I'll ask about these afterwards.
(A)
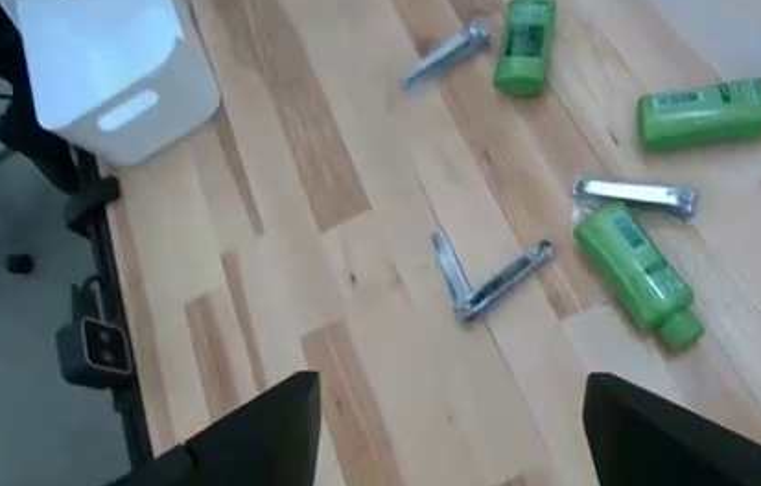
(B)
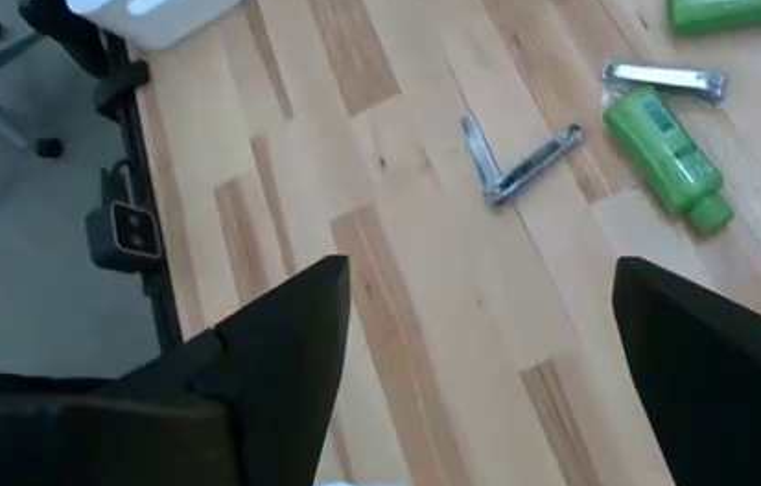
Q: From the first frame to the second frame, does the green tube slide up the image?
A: yes
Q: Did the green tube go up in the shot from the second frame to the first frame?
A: no
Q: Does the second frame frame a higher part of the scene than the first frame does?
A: no
